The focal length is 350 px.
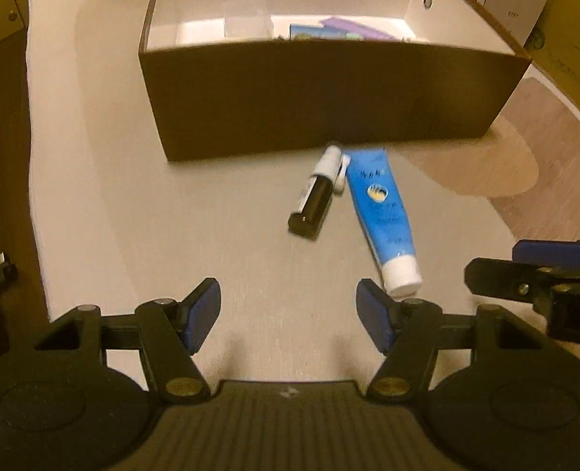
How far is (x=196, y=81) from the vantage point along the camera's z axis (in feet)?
0.727

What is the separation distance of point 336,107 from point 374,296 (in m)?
0.196

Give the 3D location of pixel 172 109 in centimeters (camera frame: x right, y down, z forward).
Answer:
(-8.7, -9.1, 23.9)

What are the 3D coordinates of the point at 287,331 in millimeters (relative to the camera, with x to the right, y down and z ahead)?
(-2, 68, 245)

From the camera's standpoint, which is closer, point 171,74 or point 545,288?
point 545,288

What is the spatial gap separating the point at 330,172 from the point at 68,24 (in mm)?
480

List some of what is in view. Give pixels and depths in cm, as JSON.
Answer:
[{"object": "white cap", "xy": [401, 275], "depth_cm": 24.4}]

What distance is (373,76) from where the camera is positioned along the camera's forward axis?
0.246m

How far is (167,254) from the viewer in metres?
0.262

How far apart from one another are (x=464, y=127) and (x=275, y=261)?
0.239m

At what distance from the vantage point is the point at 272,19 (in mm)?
410

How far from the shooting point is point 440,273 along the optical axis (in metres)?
0.273

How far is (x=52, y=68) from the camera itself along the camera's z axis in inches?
13.89

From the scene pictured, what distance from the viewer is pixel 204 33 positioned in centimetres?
38.7

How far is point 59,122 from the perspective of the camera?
31.4 cm

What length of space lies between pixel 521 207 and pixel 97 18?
62.1cm

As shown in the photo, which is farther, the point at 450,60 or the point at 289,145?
the point at 289,145

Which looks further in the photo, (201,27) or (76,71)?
(201,27)
